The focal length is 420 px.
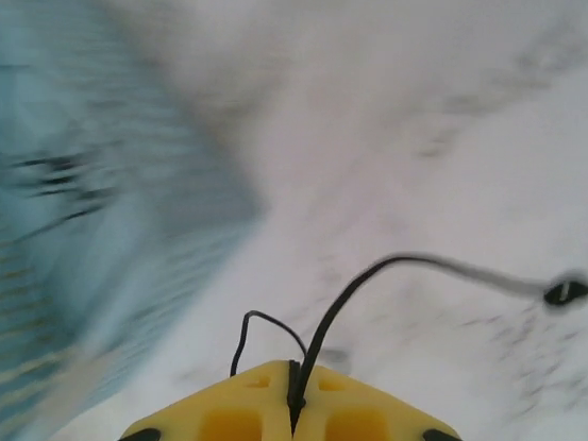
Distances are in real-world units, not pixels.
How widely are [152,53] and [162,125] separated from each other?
4.5cm

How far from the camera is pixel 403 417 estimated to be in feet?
0.22

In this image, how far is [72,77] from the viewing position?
28.5 cm

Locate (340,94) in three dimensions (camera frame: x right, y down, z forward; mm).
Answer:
(21, -57, 188)

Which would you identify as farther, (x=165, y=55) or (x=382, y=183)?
(x=165, y=55)

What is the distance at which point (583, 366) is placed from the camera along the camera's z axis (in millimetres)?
151

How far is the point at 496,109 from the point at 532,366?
0.10 metres

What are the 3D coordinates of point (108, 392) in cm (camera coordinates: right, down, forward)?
(-12.4, 11.6, 27.8)

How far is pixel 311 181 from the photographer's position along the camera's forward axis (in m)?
0.20

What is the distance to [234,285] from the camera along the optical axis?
0.24m

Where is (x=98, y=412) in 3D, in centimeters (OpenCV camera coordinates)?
(-15.7, 15.5, 33.2)

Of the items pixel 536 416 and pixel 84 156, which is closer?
pixel 536 416

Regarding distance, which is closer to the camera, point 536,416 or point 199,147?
point 536,416

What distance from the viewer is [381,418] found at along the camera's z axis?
0.227 ft

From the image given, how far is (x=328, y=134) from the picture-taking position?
19.4 cm

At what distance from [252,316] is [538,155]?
0.516 feet

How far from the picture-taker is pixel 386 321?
0.19 metres

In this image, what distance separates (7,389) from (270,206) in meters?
0.21

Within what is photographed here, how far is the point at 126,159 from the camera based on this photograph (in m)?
0.27

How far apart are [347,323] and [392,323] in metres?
0.02

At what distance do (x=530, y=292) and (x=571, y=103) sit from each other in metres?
0.07

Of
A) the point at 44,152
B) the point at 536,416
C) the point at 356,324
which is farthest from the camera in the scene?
the point at 44,152

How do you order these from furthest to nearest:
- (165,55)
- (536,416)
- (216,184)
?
(165,55) → (216,184) → (536,416)
